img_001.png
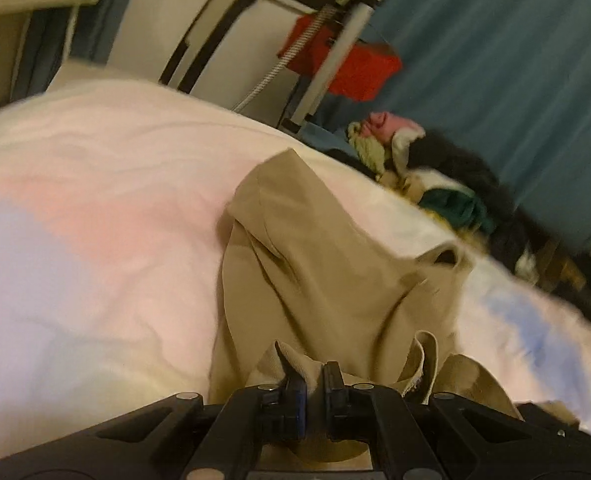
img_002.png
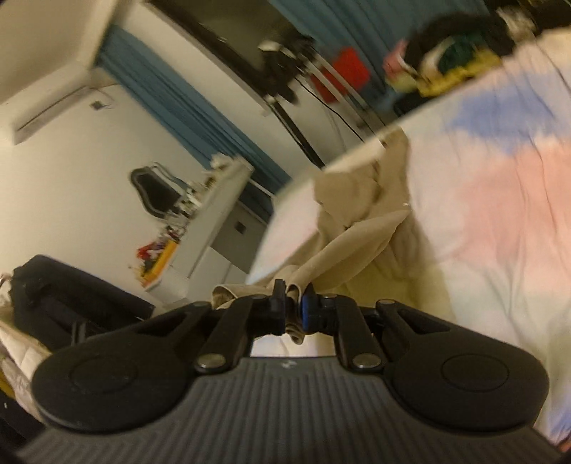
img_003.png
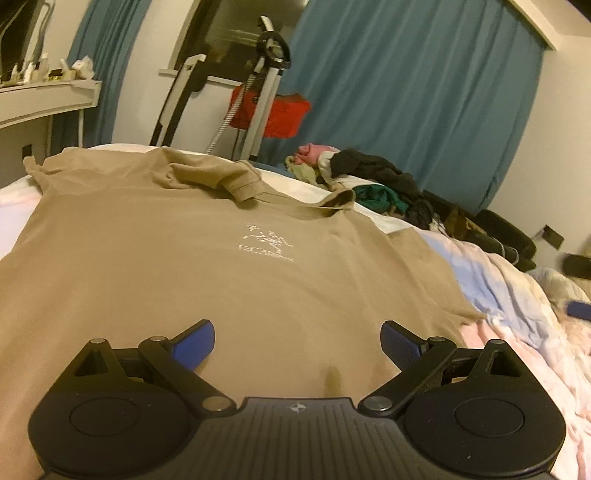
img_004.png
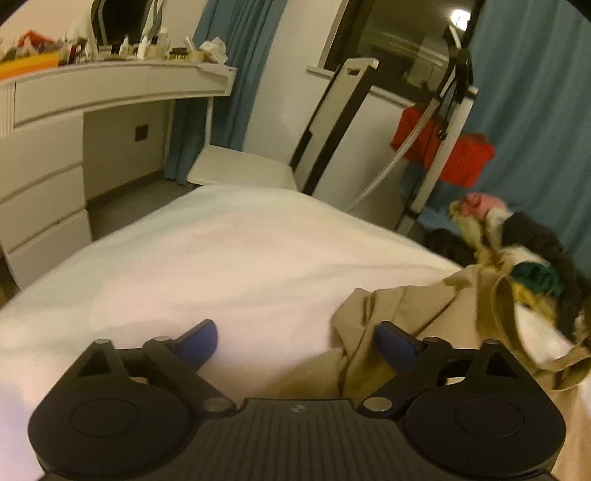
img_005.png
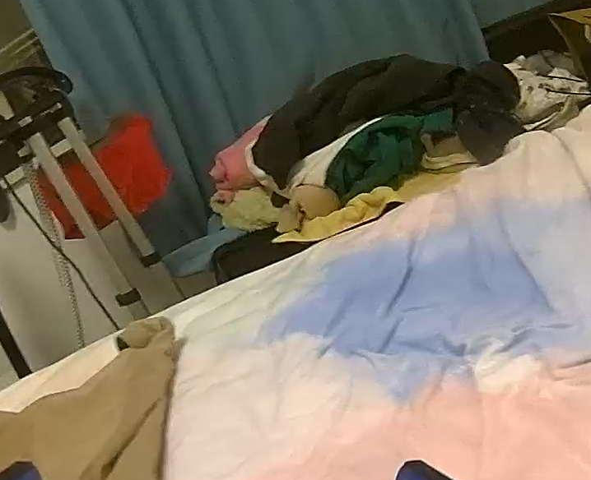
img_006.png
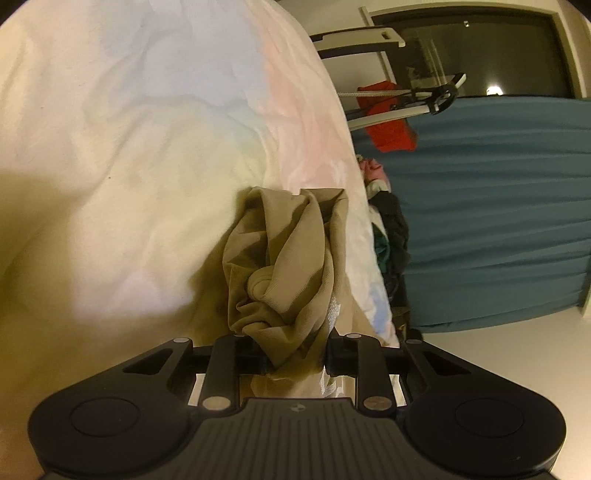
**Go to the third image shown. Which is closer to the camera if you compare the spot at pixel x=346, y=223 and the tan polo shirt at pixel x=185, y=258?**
Pretty sure it's the tan polo shirt at pixel x=185, y=258.

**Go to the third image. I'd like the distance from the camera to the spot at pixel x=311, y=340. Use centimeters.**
Estimated at 21.5 centimeters.

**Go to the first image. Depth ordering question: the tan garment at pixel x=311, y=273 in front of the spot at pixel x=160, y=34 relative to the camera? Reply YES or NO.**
YES

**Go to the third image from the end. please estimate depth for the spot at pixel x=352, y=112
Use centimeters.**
I'd say 72.8 centimeters.

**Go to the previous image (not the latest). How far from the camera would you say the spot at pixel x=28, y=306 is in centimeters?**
It's about 184.0 centimeters away.

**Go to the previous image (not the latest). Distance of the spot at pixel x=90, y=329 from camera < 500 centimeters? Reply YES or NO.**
YES

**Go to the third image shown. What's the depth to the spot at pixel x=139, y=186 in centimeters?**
Around 30.8 centimeters.

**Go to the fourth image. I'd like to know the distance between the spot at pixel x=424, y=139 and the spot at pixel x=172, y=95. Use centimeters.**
My estimate is 94.4 centimeters.

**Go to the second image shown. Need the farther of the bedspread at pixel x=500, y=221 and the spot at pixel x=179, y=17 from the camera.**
I think the spot at pixel x=179, y=17.

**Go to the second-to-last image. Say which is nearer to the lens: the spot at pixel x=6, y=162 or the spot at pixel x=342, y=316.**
The spot at pixel x=342, y=316 is nearer.

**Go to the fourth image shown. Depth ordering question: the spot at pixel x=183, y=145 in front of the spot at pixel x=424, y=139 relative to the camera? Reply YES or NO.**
NO

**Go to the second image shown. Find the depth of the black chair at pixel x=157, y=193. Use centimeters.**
175.5 centimeters or so.

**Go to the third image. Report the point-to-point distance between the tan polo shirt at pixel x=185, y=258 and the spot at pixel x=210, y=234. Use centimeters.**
I'd say 5.7 centimeters.

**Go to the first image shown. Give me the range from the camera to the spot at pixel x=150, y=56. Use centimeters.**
Around 145.3 centimeters.

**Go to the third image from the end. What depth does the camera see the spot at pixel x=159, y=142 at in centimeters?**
Maybe 137.4 centimeters.

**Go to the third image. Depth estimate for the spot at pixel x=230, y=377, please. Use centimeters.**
Looks like 16.2 centimeters.

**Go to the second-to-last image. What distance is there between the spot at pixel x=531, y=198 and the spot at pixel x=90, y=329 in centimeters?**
158.9 centimeters or so.

